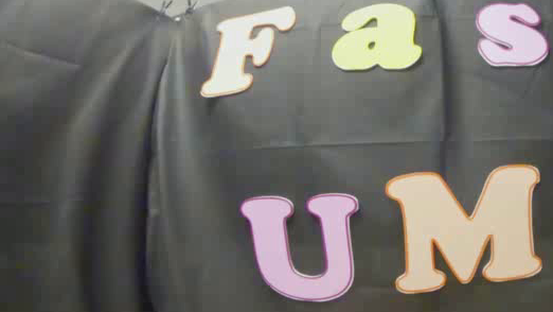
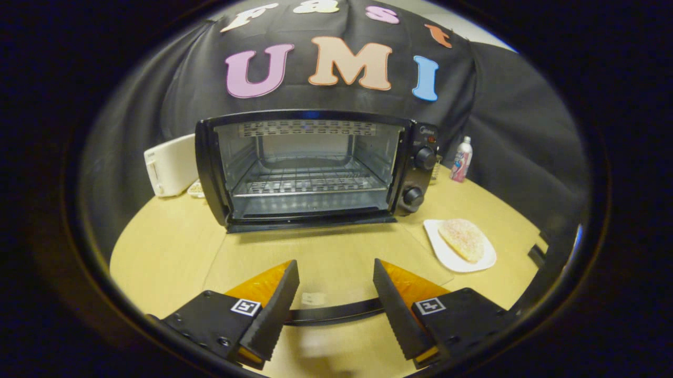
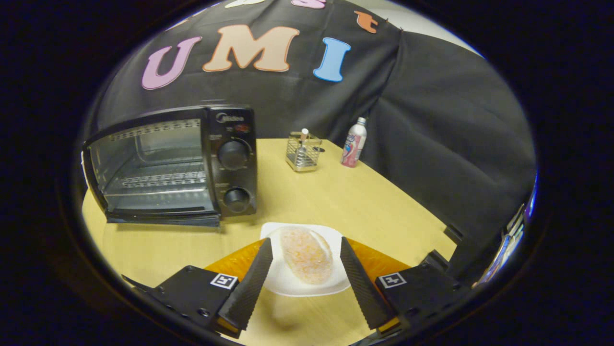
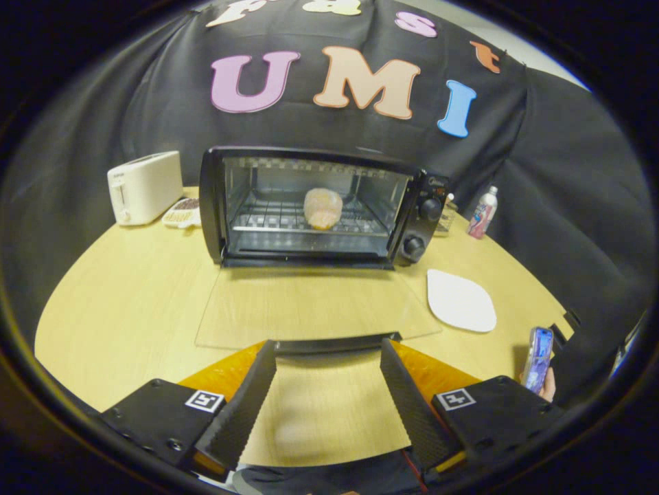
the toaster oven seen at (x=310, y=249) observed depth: 34 centimetres
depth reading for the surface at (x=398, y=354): 12 centimetres
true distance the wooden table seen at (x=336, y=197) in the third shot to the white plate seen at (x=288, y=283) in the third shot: 26 centimetres
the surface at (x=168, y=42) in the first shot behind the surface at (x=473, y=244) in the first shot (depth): 46 centimetres
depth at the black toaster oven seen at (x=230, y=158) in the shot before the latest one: 16 centimetres
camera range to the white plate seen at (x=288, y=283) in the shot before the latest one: 16 centimetres
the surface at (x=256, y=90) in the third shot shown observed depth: 51 centimetres
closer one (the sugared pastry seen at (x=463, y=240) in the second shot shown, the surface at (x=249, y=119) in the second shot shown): The surface at (x=249, y=119) in the second shot shown
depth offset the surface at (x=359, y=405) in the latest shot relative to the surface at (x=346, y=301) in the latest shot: -14 centimetres
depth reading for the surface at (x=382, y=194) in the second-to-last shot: 45 centimetres
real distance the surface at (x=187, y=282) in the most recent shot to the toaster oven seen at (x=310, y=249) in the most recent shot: 19 centimetres
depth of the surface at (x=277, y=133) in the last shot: 64 centimetres
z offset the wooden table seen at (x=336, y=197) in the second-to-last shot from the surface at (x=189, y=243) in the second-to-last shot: 22 centimetres
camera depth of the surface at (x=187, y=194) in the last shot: 57 centimetres
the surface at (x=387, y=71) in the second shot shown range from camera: 54 centimetres
